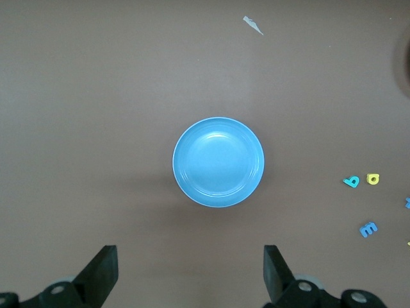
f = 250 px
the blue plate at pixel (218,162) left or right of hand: right
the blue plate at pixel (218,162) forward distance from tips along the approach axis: 39.1 cm
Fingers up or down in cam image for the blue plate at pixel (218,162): up
